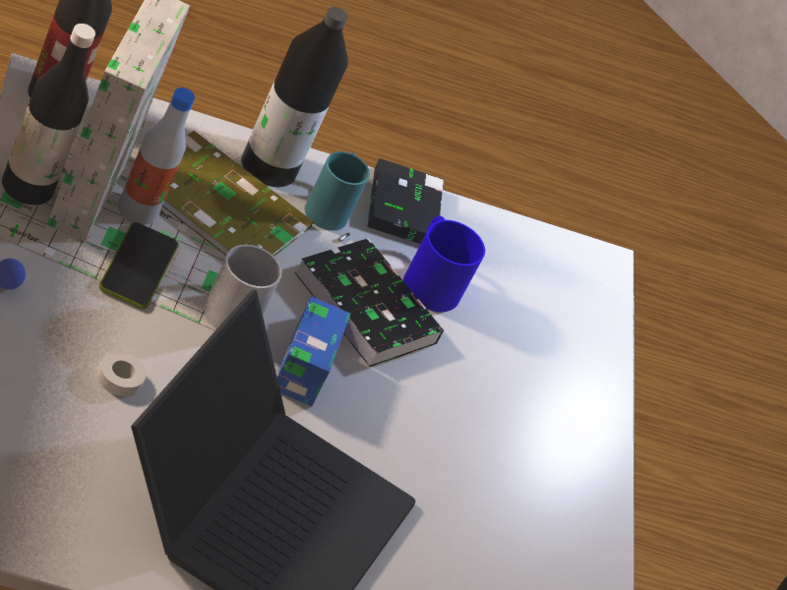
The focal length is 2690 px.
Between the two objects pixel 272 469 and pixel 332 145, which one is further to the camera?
pixel 332 145

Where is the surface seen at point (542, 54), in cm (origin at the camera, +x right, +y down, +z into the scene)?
(33.3, -53.7, 601.0)

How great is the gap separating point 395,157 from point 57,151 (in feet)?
6.265

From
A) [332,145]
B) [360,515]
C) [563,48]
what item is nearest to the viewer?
[360,515]

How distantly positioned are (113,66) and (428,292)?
616mm

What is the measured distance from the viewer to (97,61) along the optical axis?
5465 mm

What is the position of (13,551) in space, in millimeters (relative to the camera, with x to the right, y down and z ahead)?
(-477, 321, 3377)

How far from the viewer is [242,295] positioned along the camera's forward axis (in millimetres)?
3714

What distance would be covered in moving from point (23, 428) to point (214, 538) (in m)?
0.291

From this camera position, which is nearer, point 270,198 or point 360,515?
point 360,515

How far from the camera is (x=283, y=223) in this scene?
3.945 meters

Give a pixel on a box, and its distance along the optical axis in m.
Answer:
[403,201], 4.059 m

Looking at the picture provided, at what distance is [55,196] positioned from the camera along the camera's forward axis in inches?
151.02

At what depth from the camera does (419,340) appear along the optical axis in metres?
3.867

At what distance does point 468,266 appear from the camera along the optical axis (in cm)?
389.4

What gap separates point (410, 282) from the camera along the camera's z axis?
3946 millimetres

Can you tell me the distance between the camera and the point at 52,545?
3406 mm

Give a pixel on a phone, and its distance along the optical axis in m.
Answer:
(139, 265), 3.787 m

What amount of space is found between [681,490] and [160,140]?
1.802 m
